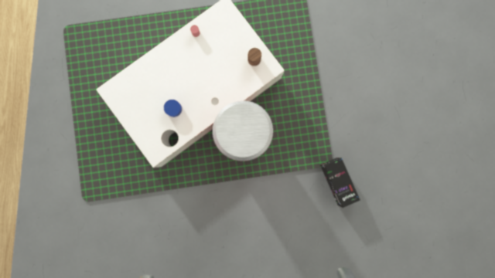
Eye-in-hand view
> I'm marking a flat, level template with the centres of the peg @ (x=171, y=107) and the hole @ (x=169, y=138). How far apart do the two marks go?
Approx. 3.9 cm
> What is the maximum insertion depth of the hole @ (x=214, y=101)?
Approx. 0.5 cm
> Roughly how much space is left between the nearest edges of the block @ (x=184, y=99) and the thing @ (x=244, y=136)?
Approx. 0.4 cm
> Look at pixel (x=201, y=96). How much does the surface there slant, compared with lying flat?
Approx. 0 deg
